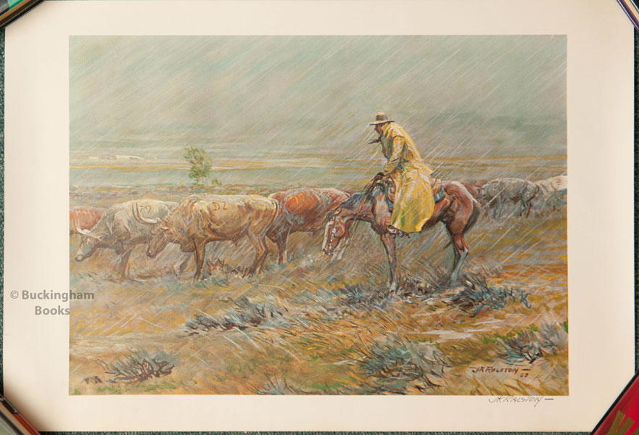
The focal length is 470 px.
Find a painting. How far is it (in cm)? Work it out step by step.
Pixel: (318, 216)
Edge pixels: (72, 216), (565, 216)
Size in the image = 565 - 72 = 493 px
Physical size ≈ 55.5 cm
Depth = focal length * physical size / size in the image = 470 * 55.5 / 493 = 52.9 cm
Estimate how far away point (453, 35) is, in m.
0.532
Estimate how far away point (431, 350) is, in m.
0.530
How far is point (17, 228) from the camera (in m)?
0.535
